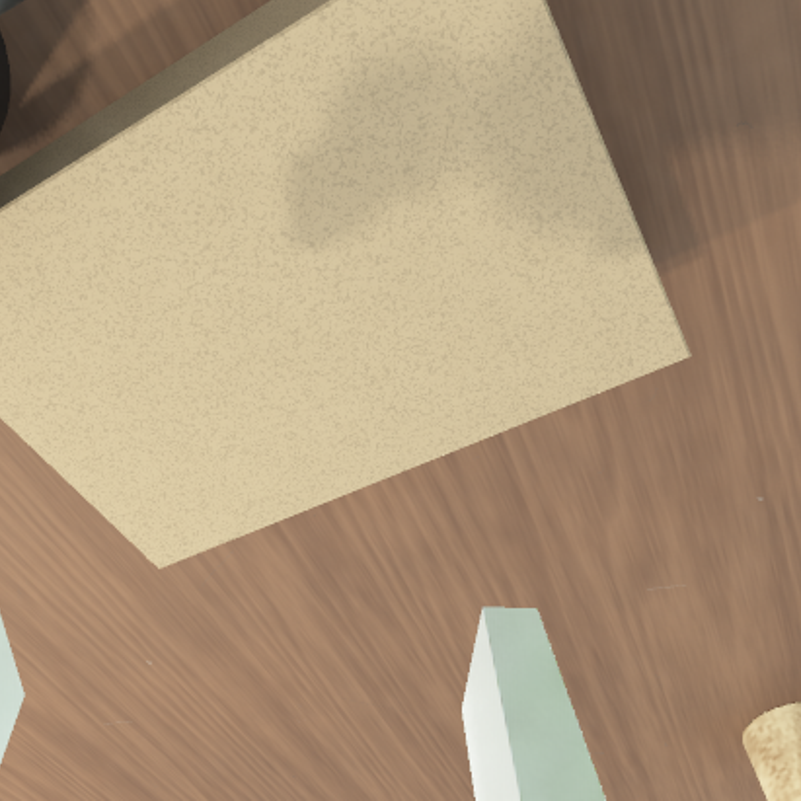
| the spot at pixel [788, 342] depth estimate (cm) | 27 |
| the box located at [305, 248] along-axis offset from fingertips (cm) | 11 |
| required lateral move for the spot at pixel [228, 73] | left |
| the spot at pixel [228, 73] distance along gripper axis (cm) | 11 |
